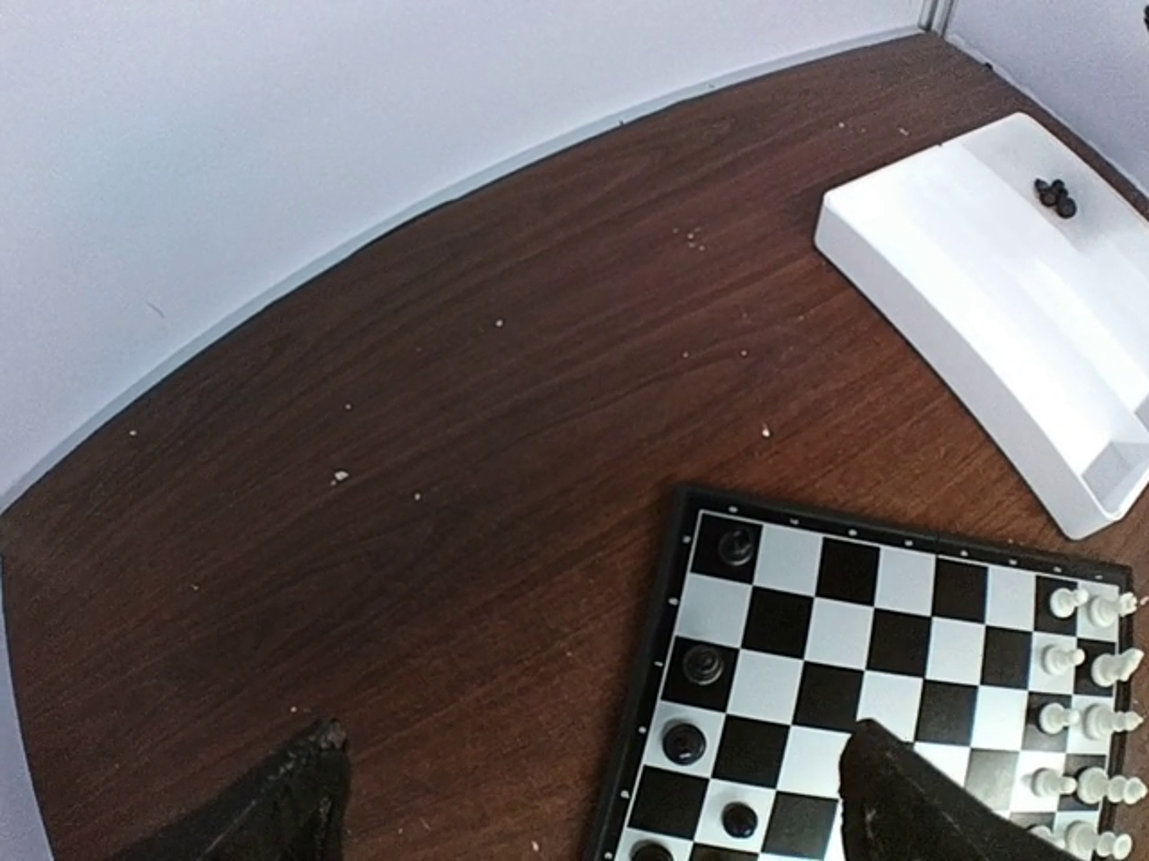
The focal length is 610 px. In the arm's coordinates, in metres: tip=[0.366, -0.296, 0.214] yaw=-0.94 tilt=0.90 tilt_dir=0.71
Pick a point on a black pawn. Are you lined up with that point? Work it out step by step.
Black pawn: at (684, 743)
Where the gripper would land if it went straight down: (635, 743)
Gap right in the picture: about 0.023 m
Gap up in the picture: about -0.001 m
Picture right, in the arm's axes = (cos(yaw), sin(yaw)) = (cos(-0.94), sin(-0.94)) = (0.590, -0.808)
Picture up, in the arm's axes = (-sin(yaw), cos(yaw)) = (0.808, 0.590)
Move = gap right * picture right + gap up * picture up = 0.023 * (0.590, -0.808) + (-0.001) * (0.808, 0.590) = (0.013, -0.019) m
Target = tip + move = (0.366, -0.296) + (0.013, -0.019) = (0.379, -0.315) m
Distance to move = sqrt(0.013^2 + (-0.019)^2) = 0.023 m
Lined up (within 0.02 m)? 0.023 >= 0.02, so no
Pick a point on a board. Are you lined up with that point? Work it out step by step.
Board: at (839, 619)
Where the gripper would land if it went straight down: (635, 743)
Gap right in the picture: about 0.100 m
Gap up in the picture: about 0.053 m
Picture right, in the arm's axes = (cos(yaw), sin(yaw)) = (cos(-0.94), sin(-0.94)) = (0.590, -0.808)
Picture up, in the arm's axes = (-sin(yaw), cos(yaw)) = (0.808, 0.590)
Move = gap right * picture right + gap up * picture up = 0.100 * (0.590, -0.808) + 0.053 * (0.808, 0.590) = (0.102, -0.050) m
Target = tip + move = (0.366, -0.296) + (0.102, -0.050) = (0.468, -0.346) m
Distance to move = sqrt(0.102^2 + (-0.050)^2) = 0.114 m
Lined up (within 0.02 m)? 0.114 >= 0.02, so no
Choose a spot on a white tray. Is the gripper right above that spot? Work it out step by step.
White tray: at (1024, 304)
Where the gripper would land if it went straight down: (635, 743)
Gap right in the picture: about 0.285 m
Gap up in the picture: about 0.254 m
Picture right, in the arm's axes = (cos(yaw), sin(yaw)) = (cos(-0.94), sin(-0.94)) = (0.590, -0.808)
Picture up, in the arm's axes = (-sin(yaw), cos(yaw)) = (0.808, 0.590)
Move = gap right * picture right + gap up * picture up = 0.285 * (0.590, -0.808) + 0.254 * (0.808, 0.590) = (0.373, -0.080) m
Target = tip + move = (0.366, -0.296) + (0.373, -0.080) = (0.739, -0.376) m
Distance to move = sqrt(0.373^2 + (-0.080)^2) = 0.381 m
Lined up (within 0.02 m)? 0.381 >= 0.02, so no
